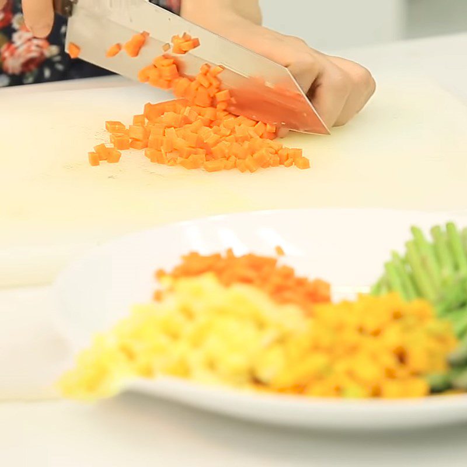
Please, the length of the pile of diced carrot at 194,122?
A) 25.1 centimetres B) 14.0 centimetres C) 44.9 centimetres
B
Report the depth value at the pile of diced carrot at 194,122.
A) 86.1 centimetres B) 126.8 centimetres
A
